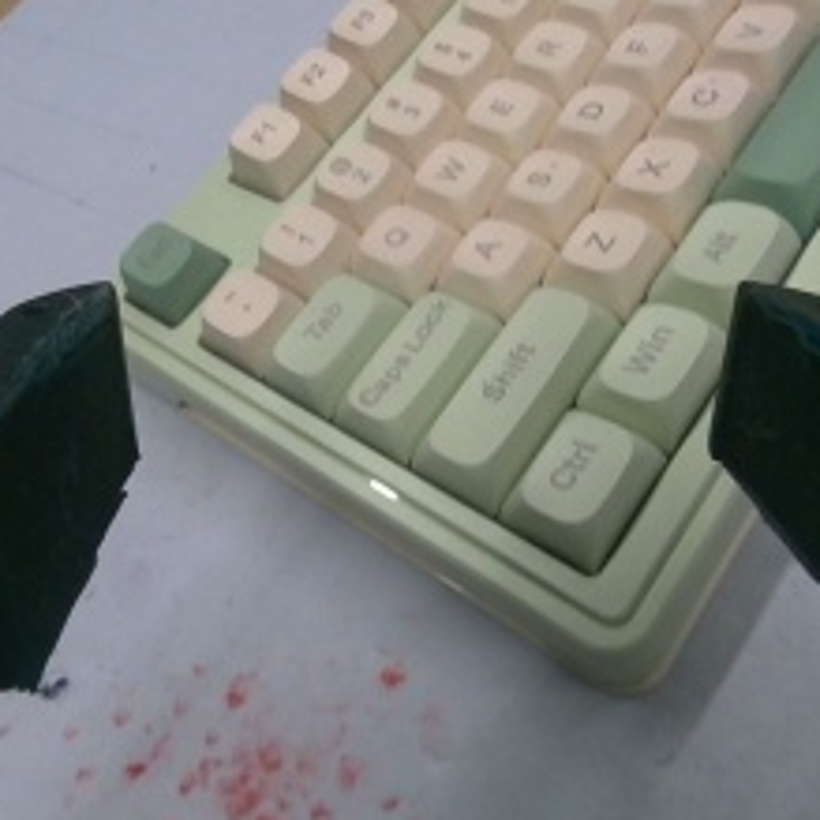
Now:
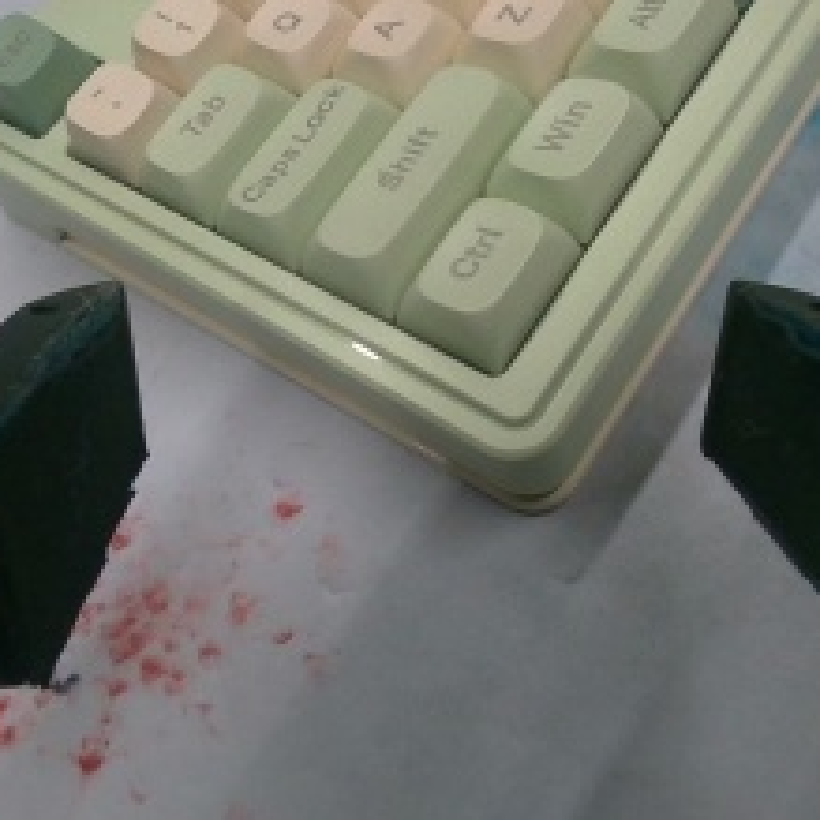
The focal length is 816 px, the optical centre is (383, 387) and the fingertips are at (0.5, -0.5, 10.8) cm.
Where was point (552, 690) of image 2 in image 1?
out of view
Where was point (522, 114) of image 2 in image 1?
[610, 333]
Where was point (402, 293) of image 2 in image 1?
[506, 496]
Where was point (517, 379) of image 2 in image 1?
[611, 580]
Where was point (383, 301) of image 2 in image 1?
[488, 500]
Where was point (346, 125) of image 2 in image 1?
[452, 337]
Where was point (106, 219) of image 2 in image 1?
[235, 406]
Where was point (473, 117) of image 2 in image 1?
[567, 338]
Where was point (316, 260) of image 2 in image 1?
[427, 460]
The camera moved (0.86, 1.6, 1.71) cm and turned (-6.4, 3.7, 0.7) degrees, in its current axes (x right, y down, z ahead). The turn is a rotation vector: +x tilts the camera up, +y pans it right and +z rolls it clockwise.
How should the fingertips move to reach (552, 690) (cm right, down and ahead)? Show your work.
In image 1: out of view, so can't triangulate
Depth by eye ~ 11.3 cm
Right of the camera = (x - centre x) * depth / focal length = (552 - 383) * 11.3 / 816 = 2.3 cm
Down from the camera = (y - centre y) * depth / focal length = (690 - 387) * 11.3 / 816 = 4.2 cm
From the fingertips = (right, down, depth) - fingertips = (2.3, 4.2, 11.3) - (0.5, -0.5, 10.8) = (1.8, 4.7, 0.5) cm
Between the fingers? no
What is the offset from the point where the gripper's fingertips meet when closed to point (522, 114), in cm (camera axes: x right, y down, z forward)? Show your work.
In image 1: (610, 333)
Lens distortion: small
Without the rotation = (610, 333) rotated by (6.4, -3.7, -0.7) degrees = (556, 239)
Disparity in y = 239 - 114 = 125 px
Pixels from centre = 239 - 387 = -148 px
Depth = (focal length * move down - pixels from centre * move ahead) / disparity = (816 * 1.6 - (-148) * 1.71) / 125 = (1305.6 - (-253.08)) / 125 = 1558.68 / 125 = 12.5 cm
Right of the camera = (x - centre x) * depth / focal length = (522 - 383) * 12.5 / 816 = 2.1 cm
Down from the camera = (y - centre y) * depth / focal length = (114 - 387) * 12.5 / 816 = -4.2 cm
From the fingertips = (right, down, depth) - fingertips = (2.1, -4.2, 12.5) - (0.5, -0.5, 10.8) = (1.6, -3.7, 1.7) cm
Between the fingers? no
